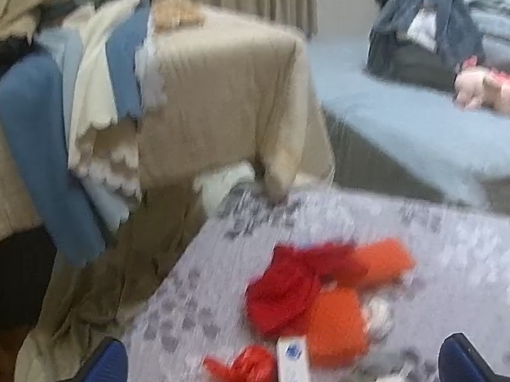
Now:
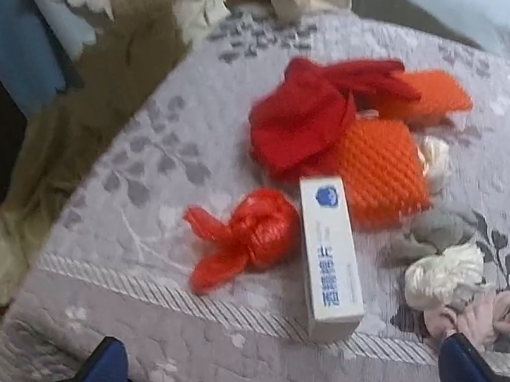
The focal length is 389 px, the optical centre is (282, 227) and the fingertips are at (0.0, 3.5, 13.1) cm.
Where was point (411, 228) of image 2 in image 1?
[356, 366]
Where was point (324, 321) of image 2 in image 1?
out of view
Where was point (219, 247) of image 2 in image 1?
out of view
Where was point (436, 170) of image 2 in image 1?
[376, 325]
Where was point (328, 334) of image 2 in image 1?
out of view
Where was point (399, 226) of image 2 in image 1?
[349, 365]
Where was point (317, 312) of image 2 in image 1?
out of view
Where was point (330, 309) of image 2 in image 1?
out of view
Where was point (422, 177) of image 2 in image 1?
[363, 332]
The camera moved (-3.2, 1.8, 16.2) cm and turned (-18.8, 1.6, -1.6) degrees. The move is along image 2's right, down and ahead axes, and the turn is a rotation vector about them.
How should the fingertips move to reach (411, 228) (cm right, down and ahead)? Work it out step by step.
Same point in image 1: (356, 366)
Lens distortion: small
With the camera's turn undone = (356, 366) rotated by (18.8, -1.6, 1.6) degrees = (339, 234)
Disparity in x = 339 − 411 = -72 px
Pixels from centre = 339 − 282 = 57 px
Depth = (focal length × move right − pixels from centre × move ahead) ÷ disparity = (389 × (-3.2) − 57 × 16.2) ÷ (-72) = (-1244.8 − 923.4) ÷ (-72) = -2168.2 ÷ (-72) = 30.1 cm
Right of the camera ≈ 10.4 cm
Down from the camera ≈ 0.1 cm
Offset = (right, down, depth) − fingertips = (10.4, 0.1, 30.1) − (0.0, 3.5, 13.1) = (10.4, -3.4, 17.0) cm
Between the fingers? no
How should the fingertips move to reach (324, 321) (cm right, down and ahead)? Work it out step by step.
Same point in image 1: out of view, so can't triangulate
Estimated depth ≈ 22.7 cm
Right of the camera ≈ 2.5 cm
Down from the camera ≈ 5.7 cm
Offset = (right, down, depth) − fingertips = (2.5, 5.7, 22.7) − (0.0, 3.5, 13.1) = (2.5, 2.2, 9.6) cm
Between the fingers? no
